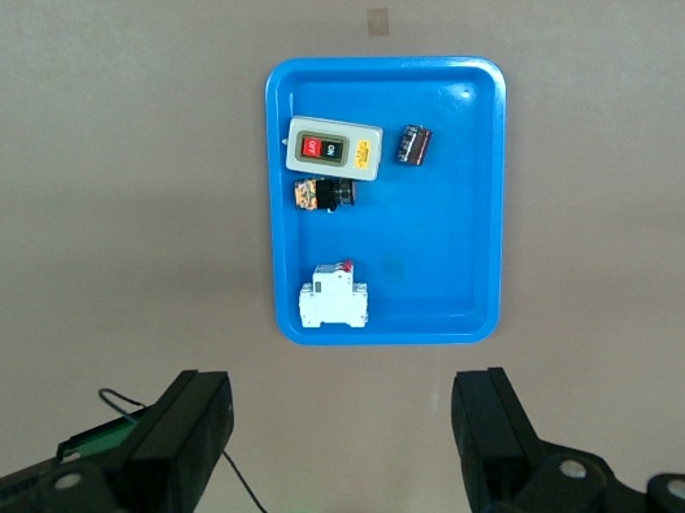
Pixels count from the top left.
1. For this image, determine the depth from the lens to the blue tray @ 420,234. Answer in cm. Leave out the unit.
60.8
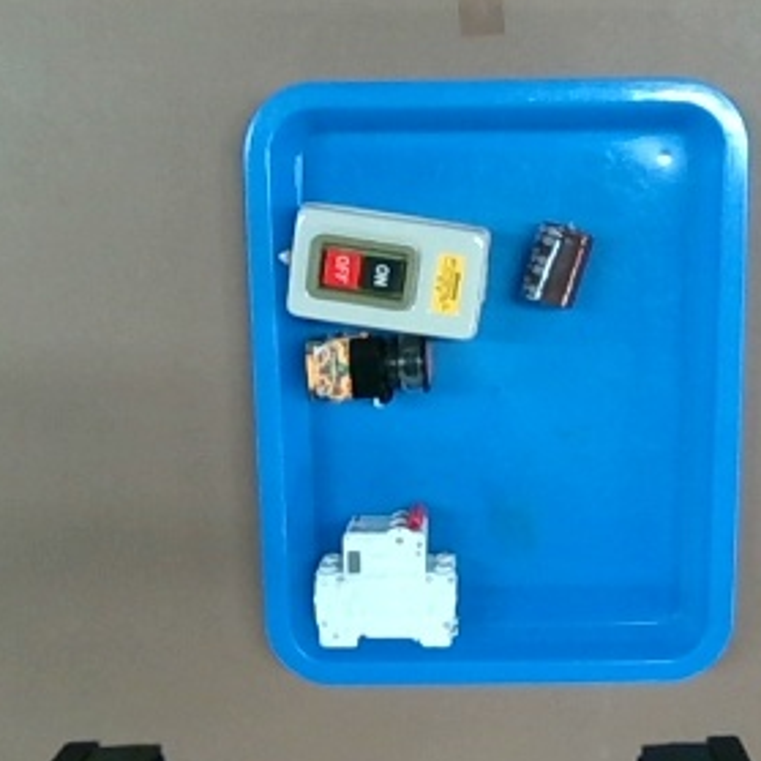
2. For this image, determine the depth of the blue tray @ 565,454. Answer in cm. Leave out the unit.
60.9
